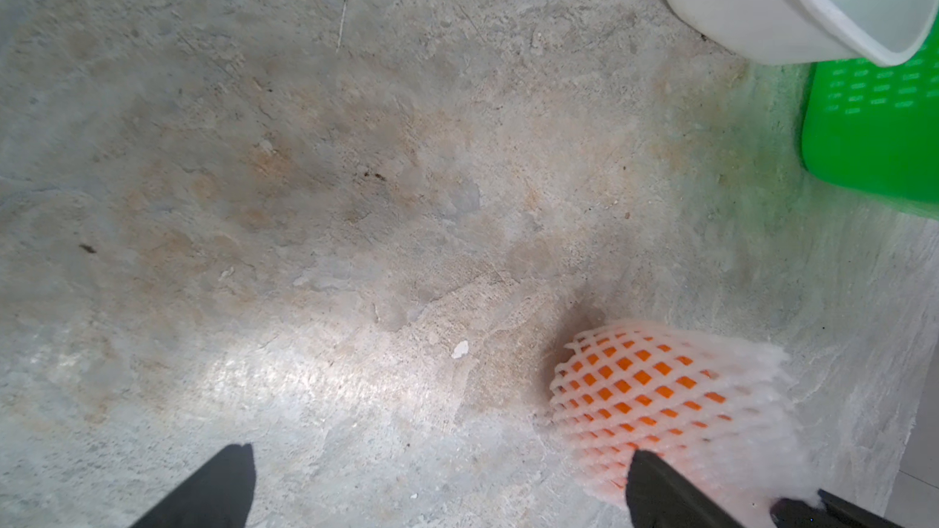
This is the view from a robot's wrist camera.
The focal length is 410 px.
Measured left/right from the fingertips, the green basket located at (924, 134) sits 266 mm right.
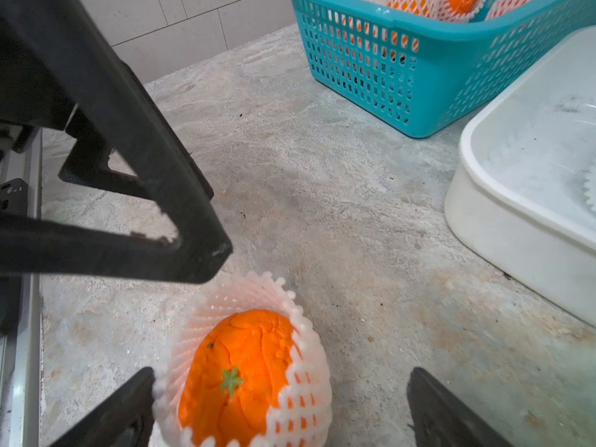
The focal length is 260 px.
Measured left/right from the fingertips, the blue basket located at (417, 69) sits 113 mm right.
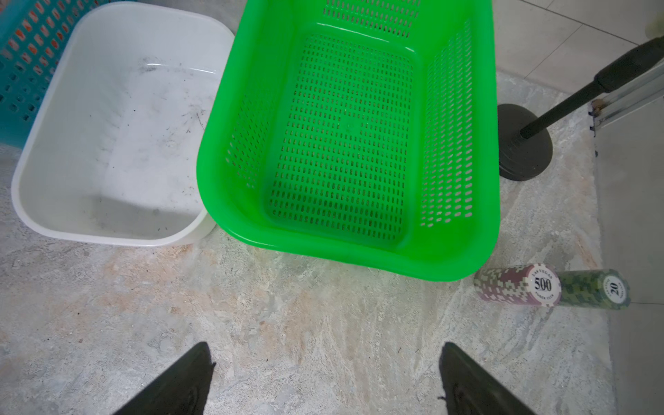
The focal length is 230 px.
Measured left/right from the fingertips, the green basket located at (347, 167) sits 30 mm right.
